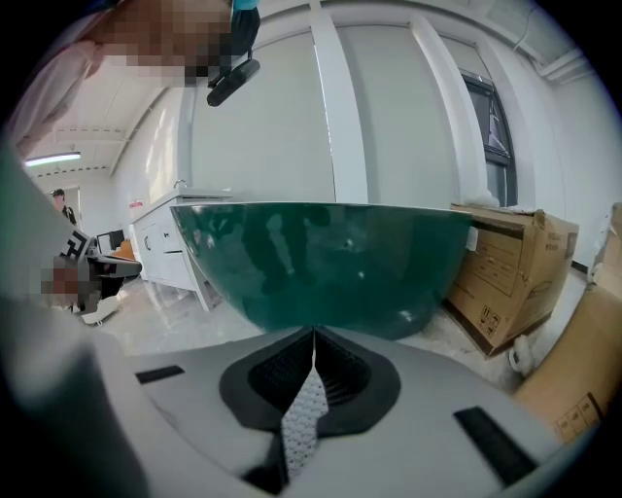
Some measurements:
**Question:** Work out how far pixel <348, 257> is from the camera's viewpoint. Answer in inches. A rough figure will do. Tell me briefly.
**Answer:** About 14 inches from the camera.

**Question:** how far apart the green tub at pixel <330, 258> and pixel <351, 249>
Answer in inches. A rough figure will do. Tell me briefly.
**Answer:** Straight line: 2 inches.

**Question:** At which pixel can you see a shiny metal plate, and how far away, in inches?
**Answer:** I can't spot any shiny metal plate.

